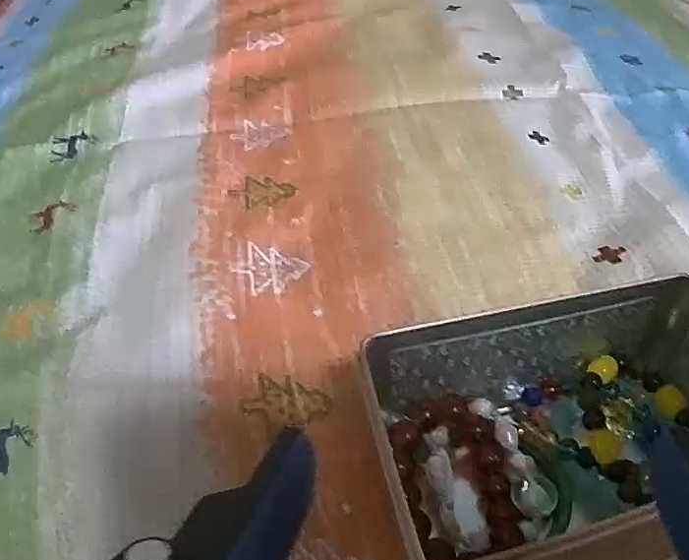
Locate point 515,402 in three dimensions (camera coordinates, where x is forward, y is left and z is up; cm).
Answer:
(25.0, -7.3, -5.3)

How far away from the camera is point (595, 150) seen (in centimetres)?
39.2

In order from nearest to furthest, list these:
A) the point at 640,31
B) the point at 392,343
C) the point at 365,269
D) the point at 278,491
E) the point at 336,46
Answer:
the point at 278,491 < the point at 392,343 < the point at 365,269 < the point at 336,46 < the point at 640,31

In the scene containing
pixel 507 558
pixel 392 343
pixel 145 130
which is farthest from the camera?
pixel 145 130

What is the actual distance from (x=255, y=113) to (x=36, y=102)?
8.07 inches

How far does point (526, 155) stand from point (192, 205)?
0.220 meters

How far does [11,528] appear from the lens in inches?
8.68

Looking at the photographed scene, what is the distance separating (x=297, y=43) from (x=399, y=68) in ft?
0.329

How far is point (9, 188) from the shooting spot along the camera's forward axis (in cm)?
37.9

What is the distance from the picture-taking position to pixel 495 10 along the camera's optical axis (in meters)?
0.545

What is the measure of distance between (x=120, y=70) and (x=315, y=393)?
0.364 metres

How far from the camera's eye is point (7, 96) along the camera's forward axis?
46.9 centimetres

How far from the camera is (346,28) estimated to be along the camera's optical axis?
1.708 feet

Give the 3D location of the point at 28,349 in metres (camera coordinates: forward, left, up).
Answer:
(0.286, 0.168, -0.035)

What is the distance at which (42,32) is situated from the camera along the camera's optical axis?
0.555m

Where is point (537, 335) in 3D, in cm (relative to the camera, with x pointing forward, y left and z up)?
(22.9, -7.5, -2.2)

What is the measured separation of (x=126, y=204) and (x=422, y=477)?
0.812 feet

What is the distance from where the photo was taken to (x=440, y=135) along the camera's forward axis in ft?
1.327

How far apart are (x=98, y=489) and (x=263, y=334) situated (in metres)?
0.110

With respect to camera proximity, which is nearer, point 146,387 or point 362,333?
point 146,387

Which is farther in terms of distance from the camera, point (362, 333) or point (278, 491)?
point (362, 333)

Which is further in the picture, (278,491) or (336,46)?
(336,46)

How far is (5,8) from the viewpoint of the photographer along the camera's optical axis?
62.3cm
